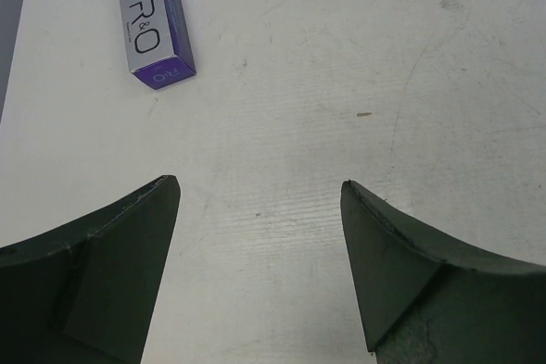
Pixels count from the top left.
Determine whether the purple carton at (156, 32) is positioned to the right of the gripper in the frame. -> No.
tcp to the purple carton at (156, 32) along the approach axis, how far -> 8.4 inches.
